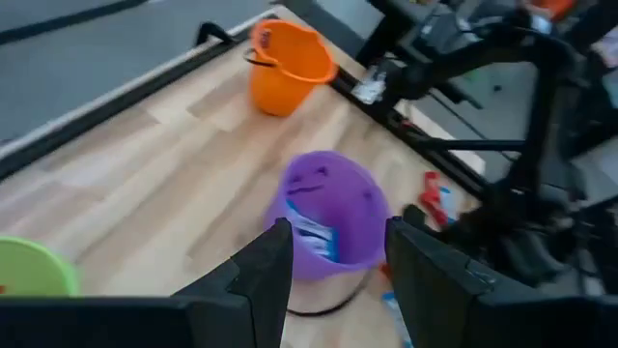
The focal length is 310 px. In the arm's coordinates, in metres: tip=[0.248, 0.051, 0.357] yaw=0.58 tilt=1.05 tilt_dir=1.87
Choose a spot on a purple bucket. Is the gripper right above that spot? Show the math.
Purple bucket: pixel (333, 192)
Spot straight below the gripper: below the picture
Error right in the picture ≈ 0.171 m
Error up in the picture ≈ 0.244 m
Picture right, in the arm's axes = (cos(yaw), sin(yaw)) = (cos(0.58), sin(0.58)) = (0.836, 0.548)
Picture up, in the arm's axes = (-sin(yaw), cos(yaw)) = (-0.548, 0.836)
Move = error right × picture right + error up × picture up = 0.171 × (0.836, 0.548) + 0.244 × (-0.548, 0.836) = (0.009, 0.298) m
Target = tip + move = (0.248, 0.051) + (0.009, 0.298) = (0.257, 0.349) m
Length of the move = √(0.009² + 0.298²) = 0.298 m
Lined up (within 0.02 m)? 0.298 ≥ 0.02, so no
